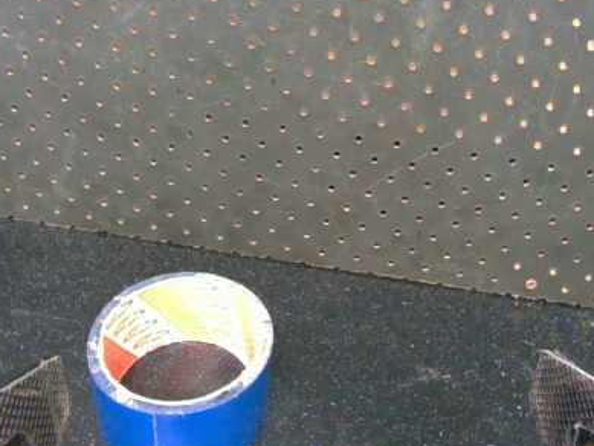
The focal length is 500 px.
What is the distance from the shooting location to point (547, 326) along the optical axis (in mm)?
348

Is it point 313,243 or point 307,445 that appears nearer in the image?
point 307,445

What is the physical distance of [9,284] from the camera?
33.3 cm

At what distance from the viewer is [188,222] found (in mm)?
377

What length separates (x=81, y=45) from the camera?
12.93 inches

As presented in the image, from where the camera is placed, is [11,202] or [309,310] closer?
[309,310]

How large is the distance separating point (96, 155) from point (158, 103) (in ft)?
0.210

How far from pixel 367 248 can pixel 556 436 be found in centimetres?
27.7

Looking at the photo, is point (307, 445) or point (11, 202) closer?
point (307, 445)

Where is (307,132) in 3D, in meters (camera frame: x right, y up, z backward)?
(0.007, 0.061, -0.335)

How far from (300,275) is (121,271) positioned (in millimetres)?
127

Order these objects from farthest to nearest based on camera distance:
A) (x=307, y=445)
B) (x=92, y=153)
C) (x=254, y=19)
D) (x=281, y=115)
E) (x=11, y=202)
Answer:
(x=11, y=202) > (x=92, y=153) > (x=281, y=115) > (x=254, y=19) > (x=307, y=445)

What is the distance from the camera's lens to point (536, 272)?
359mm

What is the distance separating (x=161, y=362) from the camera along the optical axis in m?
0.290

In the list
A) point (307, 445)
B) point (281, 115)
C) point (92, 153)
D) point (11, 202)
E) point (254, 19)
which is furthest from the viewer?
point (11, 202)

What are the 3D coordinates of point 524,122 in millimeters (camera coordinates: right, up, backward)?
(145, 64, -315)

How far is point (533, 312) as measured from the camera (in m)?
0.359

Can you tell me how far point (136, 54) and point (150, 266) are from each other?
147 millimetres

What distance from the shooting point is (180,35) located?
1.044ft

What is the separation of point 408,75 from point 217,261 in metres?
0.189

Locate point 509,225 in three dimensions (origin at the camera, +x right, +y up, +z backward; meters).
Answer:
(0.148, -0.002, -0.346)

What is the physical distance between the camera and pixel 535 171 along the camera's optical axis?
1.076 feet

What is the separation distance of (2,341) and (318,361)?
0.185m
